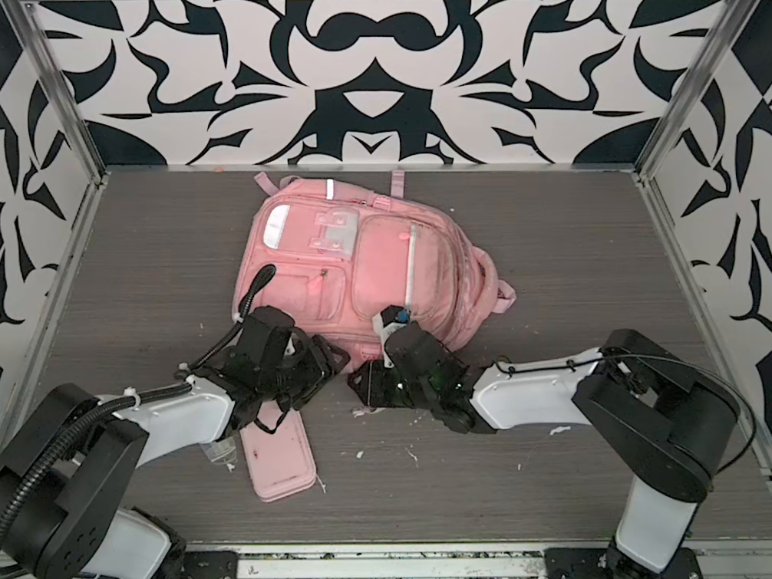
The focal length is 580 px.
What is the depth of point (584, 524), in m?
0.809
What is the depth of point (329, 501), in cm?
82.1
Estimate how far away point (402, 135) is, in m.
1.235
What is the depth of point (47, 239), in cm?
114.5
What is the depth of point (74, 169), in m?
1.244
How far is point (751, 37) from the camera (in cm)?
101.0
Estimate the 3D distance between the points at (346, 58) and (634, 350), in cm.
74.8
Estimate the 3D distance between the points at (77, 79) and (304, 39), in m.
0.451
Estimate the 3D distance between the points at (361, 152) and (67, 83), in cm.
59.6
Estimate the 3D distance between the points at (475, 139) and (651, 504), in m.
0.817
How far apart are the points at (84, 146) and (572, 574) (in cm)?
113.3
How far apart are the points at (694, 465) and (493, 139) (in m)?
0.861
